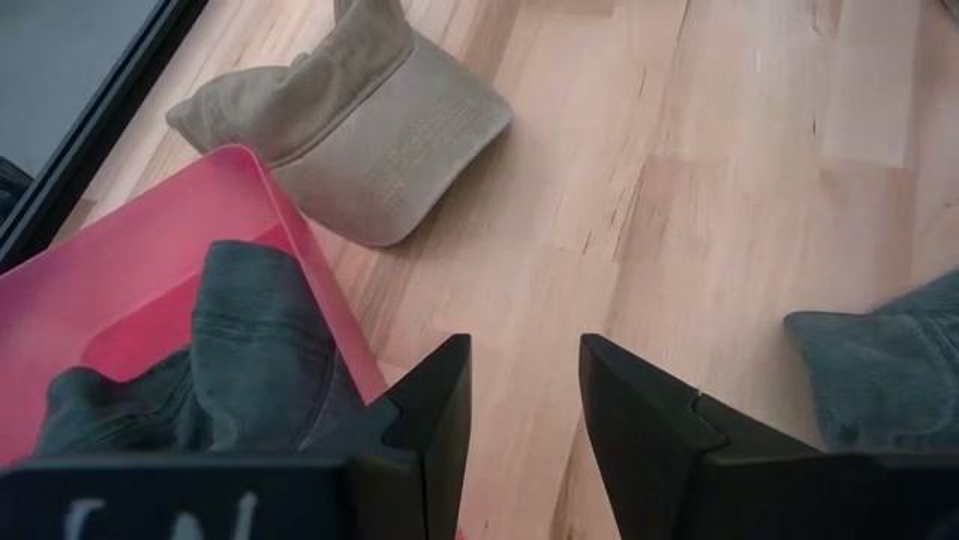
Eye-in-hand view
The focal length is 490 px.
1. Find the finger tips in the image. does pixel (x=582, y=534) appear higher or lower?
lower
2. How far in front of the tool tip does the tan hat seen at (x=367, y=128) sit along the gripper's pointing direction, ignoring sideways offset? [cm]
19.4cm
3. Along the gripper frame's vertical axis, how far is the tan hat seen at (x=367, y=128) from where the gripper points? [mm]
40mm up
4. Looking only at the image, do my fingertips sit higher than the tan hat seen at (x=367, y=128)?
no
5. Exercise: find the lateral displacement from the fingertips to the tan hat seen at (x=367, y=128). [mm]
77mm left
